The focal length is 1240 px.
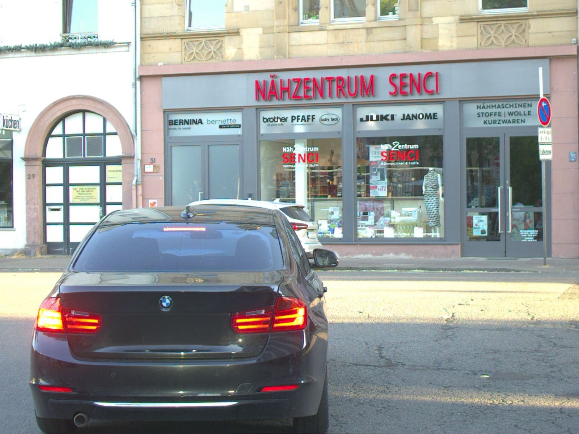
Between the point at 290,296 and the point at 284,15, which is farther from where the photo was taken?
the point at 284,15

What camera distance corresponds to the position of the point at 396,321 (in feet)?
44.6

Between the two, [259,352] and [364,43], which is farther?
[364,43]

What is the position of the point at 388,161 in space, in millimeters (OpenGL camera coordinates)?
(2324, 1300, -29159)

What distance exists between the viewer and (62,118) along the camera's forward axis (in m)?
31.3

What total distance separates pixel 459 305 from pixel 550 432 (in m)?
7.20

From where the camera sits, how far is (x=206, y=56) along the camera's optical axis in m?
30.0

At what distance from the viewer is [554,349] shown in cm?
1137

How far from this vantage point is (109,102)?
1211 inches

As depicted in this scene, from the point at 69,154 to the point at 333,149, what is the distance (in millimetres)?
6799

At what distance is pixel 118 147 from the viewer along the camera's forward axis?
30.9 m

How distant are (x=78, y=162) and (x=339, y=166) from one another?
21.9 feet

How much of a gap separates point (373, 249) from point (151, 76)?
6.97m

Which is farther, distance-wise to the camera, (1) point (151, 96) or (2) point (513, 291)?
(1) point (151, 96)

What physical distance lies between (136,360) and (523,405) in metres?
3.28

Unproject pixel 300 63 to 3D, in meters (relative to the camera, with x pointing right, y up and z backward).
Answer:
(0.26, 3.56, -28.87)

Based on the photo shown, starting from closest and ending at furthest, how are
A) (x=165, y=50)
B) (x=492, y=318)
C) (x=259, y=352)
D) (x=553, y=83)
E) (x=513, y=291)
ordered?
1. (x=259, y=352)
2. (x=492, y=318)
3. (x=513, y=291)
4. (x=553, y=83)
5. (x=165, y=50)

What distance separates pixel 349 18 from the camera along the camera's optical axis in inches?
1139

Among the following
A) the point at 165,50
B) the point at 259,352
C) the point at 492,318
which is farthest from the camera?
the point at 165,50

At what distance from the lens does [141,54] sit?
30.5 m

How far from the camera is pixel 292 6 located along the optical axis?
95.5 ft

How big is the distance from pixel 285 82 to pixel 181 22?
314cm

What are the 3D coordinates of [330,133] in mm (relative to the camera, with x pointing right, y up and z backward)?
(962, 1939, -28873)
